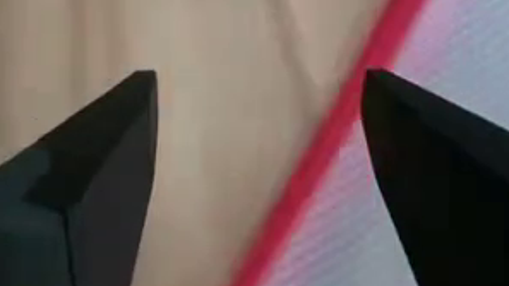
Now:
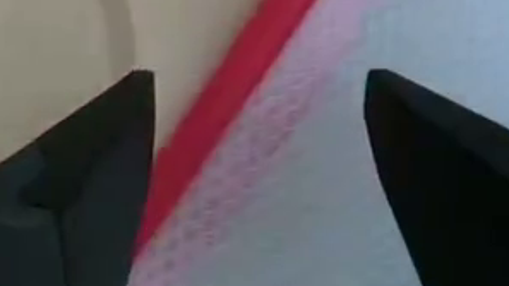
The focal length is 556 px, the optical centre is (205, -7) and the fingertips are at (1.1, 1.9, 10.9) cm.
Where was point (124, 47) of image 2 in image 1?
[291, 54]
